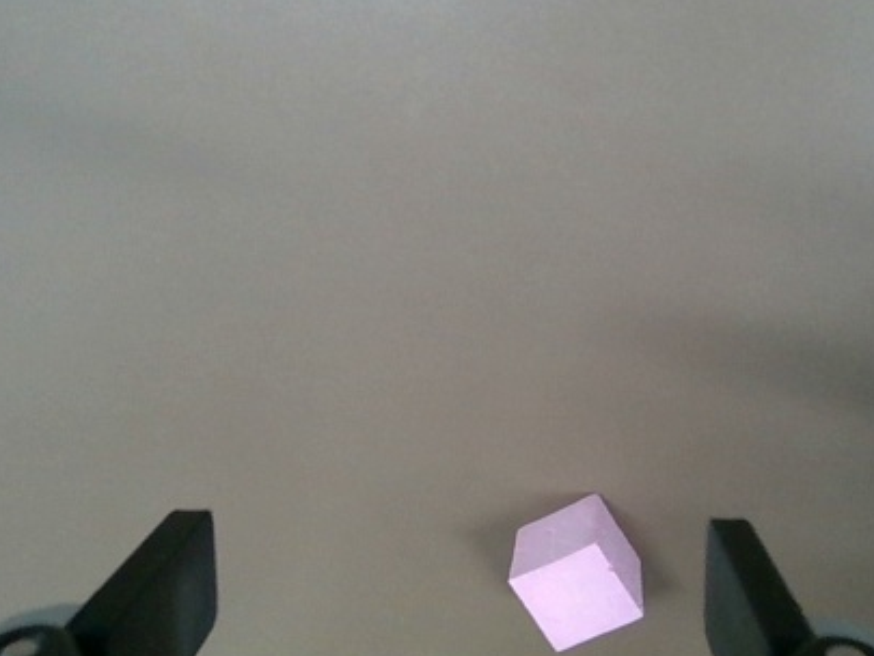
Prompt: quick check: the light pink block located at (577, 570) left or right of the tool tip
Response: right

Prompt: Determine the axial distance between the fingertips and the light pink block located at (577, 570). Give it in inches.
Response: 13.2 inches

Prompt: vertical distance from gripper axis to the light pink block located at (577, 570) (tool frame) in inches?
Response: 6.6 inches down

